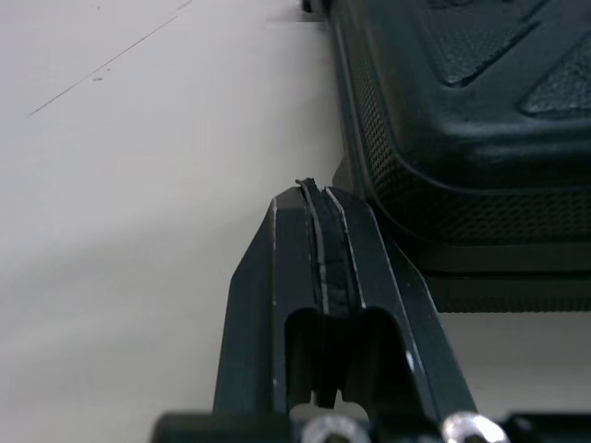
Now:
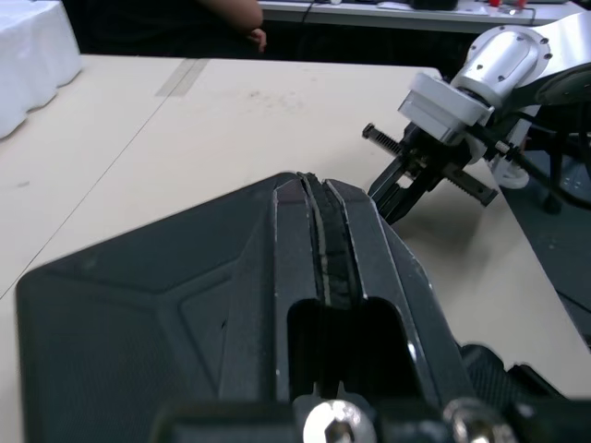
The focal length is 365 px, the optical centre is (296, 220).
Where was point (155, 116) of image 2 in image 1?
out of view
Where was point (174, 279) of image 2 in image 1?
out of view
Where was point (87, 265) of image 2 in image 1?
out of view
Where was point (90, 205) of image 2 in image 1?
out of view
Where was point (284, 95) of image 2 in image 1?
out of view
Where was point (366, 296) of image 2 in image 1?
on the gripper
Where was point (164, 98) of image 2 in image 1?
out of view
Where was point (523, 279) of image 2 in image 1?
out of view
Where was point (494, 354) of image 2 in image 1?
on the gripper
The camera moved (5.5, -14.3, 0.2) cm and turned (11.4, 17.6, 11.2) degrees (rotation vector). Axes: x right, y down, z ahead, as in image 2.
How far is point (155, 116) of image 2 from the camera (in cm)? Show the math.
In image 1: out of view, so can't triangulate
Depth ≈ 52.4 cm
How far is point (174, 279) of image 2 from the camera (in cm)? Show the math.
In image 1: out of view, so can't triangulate
Depth ≈ 22.2 cm
